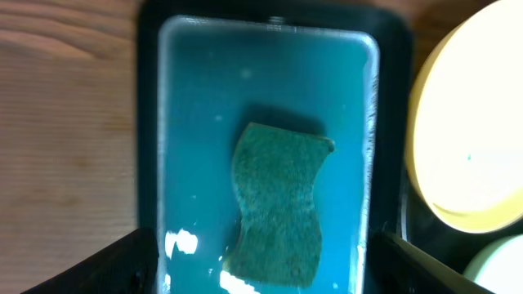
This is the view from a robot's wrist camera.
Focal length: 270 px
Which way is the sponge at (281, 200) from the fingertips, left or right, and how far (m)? 0.014 meters right
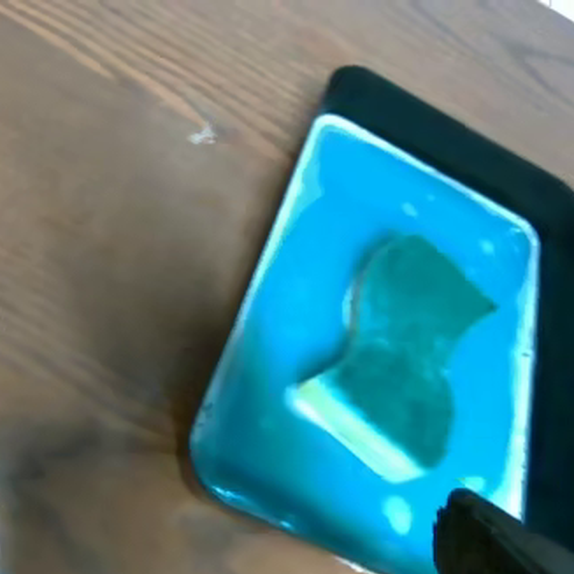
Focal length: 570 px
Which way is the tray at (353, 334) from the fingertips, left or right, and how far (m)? 0.068 meters right
